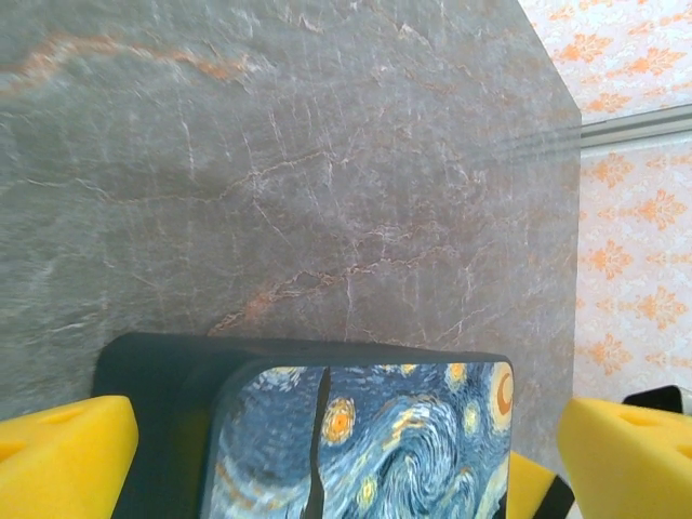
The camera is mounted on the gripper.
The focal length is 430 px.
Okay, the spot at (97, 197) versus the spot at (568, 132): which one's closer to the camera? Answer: The closer one is the spot at (97, 197).
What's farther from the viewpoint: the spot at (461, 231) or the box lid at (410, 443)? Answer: That would be the spot at (461, 231).
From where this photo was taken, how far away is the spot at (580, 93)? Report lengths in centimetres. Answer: I'd estimate 59.3 cm.
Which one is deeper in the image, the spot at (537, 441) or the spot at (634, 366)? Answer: The spot at (634, 366), I'd say.
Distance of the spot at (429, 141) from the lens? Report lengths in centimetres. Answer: The spot at (429, 141) sits about 30.0 cm away.
